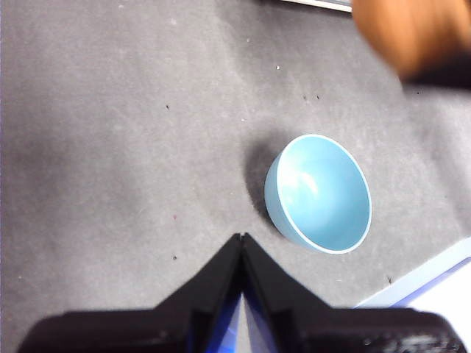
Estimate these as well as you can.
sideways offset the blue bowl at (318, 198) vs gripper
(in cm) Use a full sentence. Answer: Laterally, the blue bowl at (318, 198) lies away from the gripper tips by 8.7 centimetres right.
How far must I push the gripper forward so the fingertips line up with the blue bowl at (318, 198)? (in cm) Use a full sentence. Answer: Along the tool axis, the blue bowl at (318, 198) sits beyond the tool tip by 24.5 centimetres.
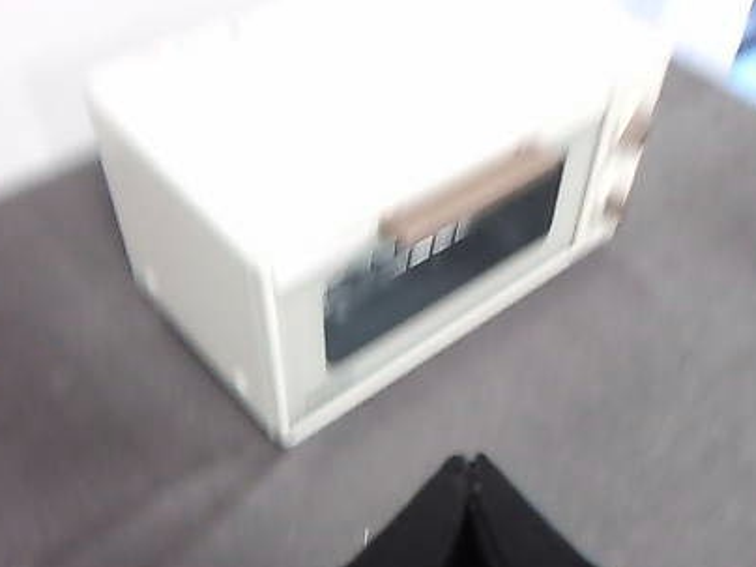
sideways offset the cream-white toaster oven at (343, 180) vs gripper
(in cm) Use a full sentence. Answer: Laterally, the cream-white toaster oven at (343, 180) lies away from the gripper tips by 7.6 centimetres left.
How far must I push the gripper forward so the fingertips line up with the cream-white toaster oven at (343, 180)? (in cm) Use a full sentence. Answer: Along the tool axis, the cream-white toaster oven at (343, 180) sits beyond the tool tip by 40.1 centimetres.
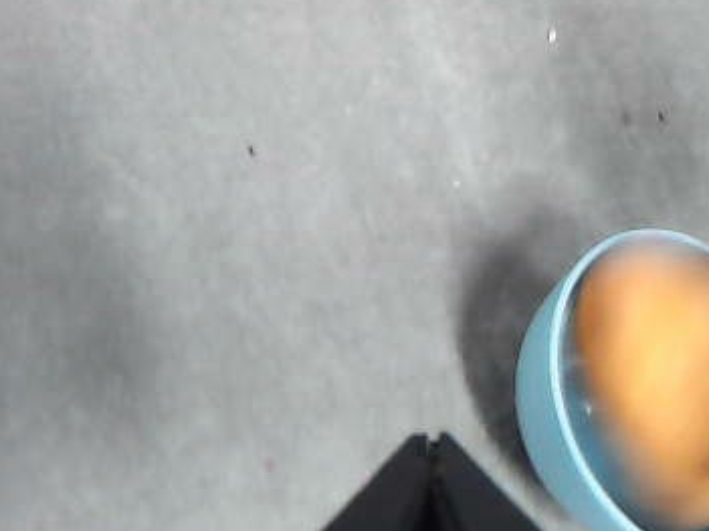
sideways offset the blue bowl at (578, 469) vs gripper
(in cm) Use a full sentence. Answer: Laterally, the blue bowl at (578, 469) lies away from the gripper tips by 4.7 centimetres right.
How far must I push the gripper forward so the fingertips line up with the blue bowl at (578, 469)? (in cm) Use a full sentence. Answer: Along the tool axis, the blue bowl at (578, 469) sits beyond the tool tip by 14.9 centimetres.
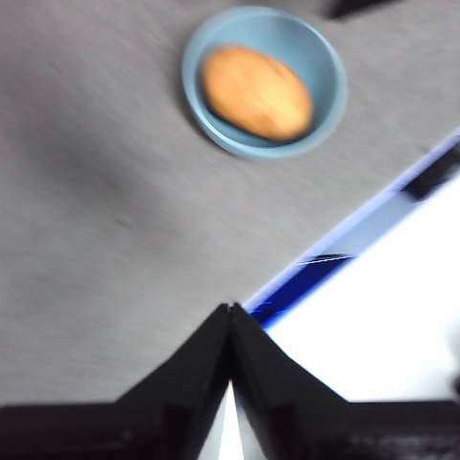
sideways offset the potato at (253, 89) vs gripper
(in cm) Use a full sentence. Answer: Laterally, the potato at (253, 89) lies away from the gripper tips by 1.7 centimetres right.
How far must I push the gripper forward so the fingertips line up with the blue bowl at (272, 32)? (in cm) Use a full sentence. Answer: Along the tool axis, the blue bowl at (272, 32) sits beyond the tool tip by 28.6 centimetres.
